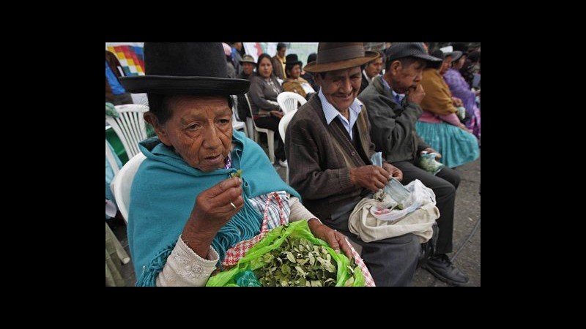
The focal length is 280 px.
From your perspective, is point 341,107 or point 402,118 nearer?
point 341,107

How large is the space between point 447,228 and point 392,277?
1027 mm

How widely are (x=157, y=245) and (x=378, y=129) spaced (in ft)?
6.44

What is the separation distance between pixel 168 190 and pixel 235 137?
50 cm

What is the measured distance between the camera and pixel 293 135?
2.02 m

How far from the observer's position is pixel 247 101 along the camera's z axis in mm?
5270

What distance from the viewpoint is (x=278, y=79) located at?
6961mm

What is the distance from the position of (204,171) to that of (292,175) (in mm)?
811

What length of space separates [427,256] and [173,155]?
6.23 ft

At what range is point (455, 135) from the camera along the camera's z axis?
3.37m

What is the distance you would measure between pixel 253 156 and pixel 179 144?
532 millimetres

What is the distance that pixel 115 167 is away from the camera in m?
2.76

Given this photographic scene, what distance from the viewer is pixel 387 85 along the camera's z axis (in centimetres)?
267

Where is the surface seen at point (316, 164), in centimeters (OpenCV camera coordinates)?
(17, 0, 201)

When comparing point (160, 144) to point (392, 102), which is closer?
point (160, 144)

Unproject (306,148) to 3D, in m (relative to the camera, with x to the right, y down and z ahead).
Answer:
(0.10, -0.11, 2.01)

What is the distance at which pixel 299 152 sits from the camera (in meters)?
2.01

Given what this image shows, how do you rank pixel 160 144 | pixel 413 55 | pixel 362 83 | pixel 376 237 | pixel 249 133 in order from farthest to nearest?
pixel 249 133
pixel 362 83
pixel 413 55
pixel 376 237
pixel 160 144

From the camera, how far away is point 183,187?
135cm

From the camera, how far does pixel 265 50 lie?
30.4 feet

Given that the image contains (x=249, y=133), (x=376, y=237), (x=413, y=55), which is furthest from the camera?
(x=249, y=133)

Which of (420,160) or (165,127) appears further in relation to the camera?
(420,160)

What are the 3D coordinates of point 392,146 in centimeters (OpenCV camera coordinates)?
(92, -17, 261)
